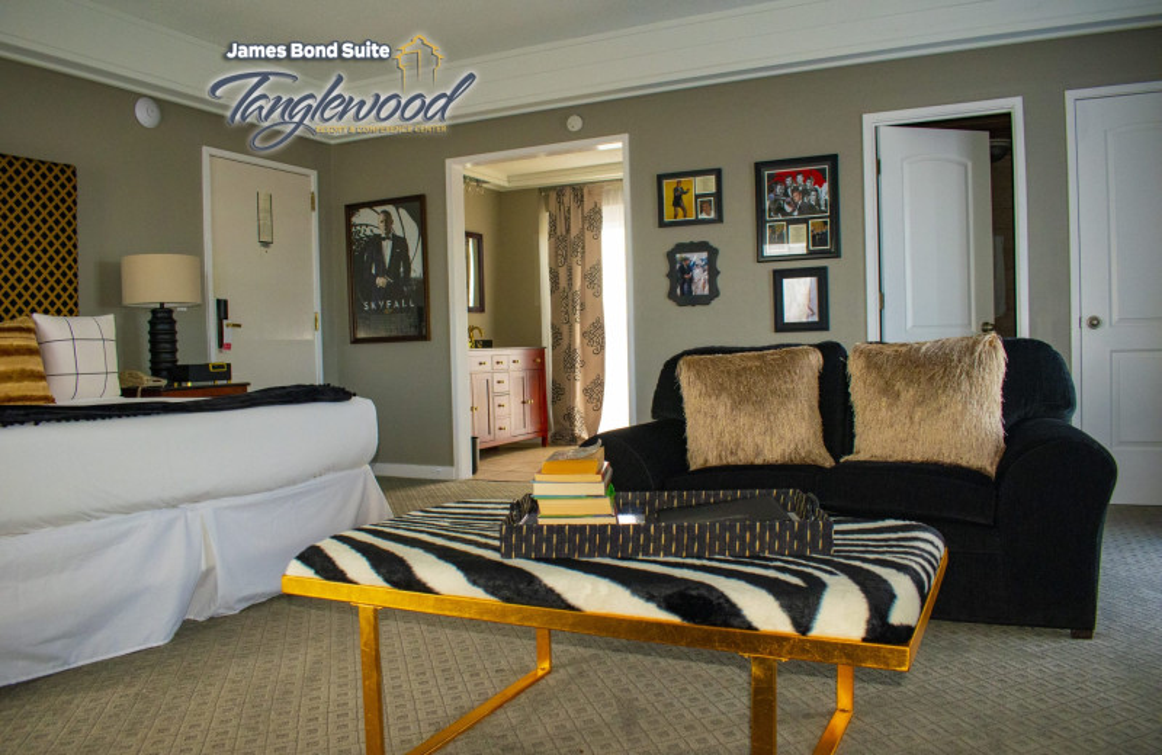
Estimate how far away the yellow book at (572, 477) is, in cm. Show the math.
Edges: (534, 477), (610, 471)
Physical size: about 15.1 cm
Size in pixels = sqrt((610 - 534)^2 + (477 - 471)^2) = 76 px
Focal length: about 790 px
Distance = focal length * physical size / size in pixels = 790 * 15.1 / 76 = 157.0 cm
